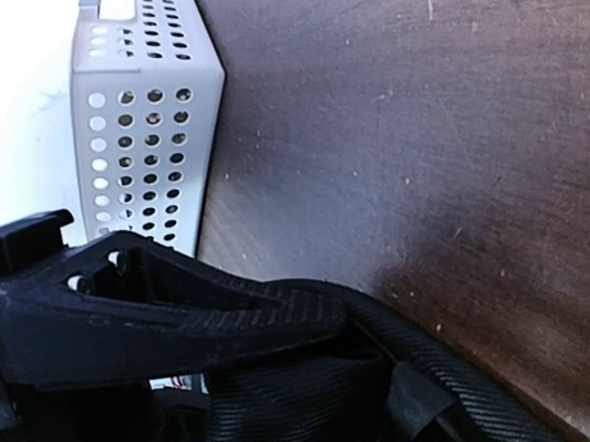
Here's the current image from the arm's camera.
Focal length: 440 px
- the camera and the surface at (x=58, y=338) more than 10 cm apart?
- No
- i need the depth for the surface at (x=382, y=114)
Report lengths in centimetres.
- 10.1 cm
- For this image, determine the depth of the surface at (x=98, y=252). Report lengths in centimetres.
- 11.7 cm
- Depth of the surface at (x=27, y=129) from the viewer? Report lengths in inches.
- 20.3 in
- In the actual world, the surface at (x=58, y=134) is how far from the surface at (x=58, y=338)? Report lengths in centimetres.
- 55.3 cm
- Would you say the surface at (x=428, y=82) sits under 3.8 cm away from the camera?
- No
